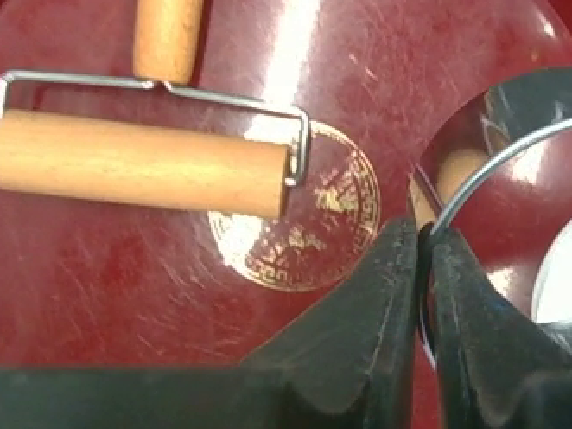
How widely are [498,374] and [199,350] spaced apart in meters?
0.256

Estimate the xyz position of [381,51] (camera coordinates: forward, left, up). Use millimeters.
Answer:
(311, -40, 69)

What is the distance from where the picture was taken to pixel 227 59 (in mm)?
314

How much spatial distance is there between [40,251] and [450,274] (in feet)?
0.796

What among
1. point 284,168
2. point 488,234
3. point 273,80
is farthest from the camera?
point 273,80

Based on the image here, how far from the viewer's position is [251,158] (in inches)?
11.29

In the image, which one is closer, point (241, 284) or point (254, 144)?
point (254, 144)

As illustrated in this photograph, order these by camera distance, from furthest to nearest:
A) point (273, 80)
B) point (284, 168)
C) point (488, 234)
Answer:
1. point (273, 80)
2. point (284, 168)
3. point (488, 234)

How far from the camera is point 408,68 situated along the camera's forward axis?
12.25 inches

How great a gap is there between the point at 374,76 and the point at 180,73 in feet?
0.258

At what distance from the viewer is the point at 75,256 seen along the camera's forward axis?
0.321 m

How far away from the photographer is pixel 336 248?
1.039ft

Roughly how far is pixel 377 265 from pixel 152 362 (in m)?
0.223

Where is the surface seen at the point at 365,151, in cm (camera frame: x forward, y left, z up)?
(31.4, -3.4, 2.7)

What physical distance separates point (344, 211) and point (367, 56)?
0.066 metres

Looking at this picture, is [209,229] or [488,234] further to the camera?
[209,229]

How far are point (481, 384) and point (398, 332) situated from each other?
0.071 ft

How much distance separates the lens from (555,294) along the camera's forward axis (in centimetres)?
14.7

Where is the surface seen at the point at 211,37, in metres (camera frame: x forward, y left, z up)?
(0.314, 0.029, 0.073)

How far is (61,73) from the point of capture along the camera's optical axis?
1.003ft

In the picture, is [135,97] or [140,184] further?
[135,97]

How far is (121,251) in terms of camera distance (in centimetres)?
32.0

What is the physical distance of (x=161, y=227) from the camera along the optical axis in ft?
1.046
